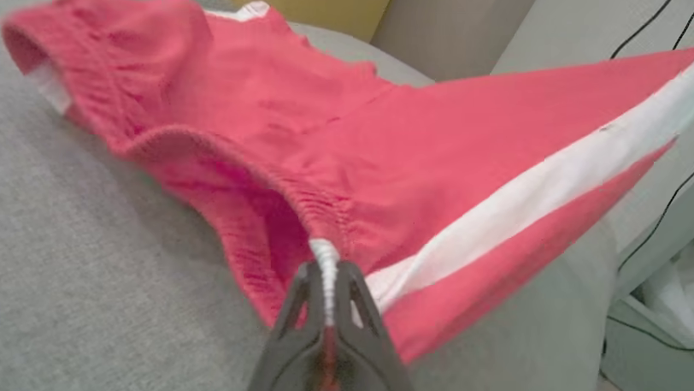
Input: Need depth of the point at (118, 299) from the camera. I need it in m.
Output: Estimated at 0.137 metres.
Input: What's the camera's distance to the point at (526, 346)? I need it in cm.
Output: About 25.9 centimetres.
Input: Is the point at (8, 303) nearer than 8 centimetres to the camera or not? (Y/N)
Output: N
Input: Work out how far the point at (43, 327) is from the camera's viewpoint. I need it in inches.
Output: I'd estimate 4.6 inches.
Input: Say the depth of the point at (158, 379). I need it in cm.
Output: Maybe 12.5 centimetres.
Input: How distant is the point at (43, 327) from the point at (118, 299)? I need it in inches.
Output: 0.9 inches or so.
